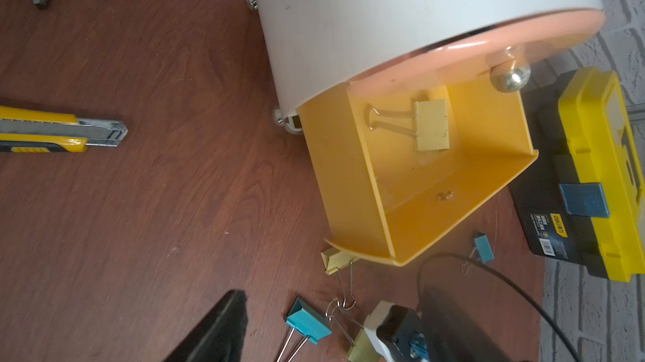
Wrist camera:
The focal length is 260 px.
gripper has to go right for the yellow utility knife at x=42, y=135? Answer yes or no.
No.
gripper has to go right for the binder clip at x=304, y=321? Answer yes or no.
No.
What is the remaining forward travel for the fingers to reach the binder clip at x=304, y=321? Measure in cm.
It's 11.3 cm.
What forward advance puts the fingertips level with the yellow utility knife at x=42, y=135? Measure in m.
0.111 m ahead.
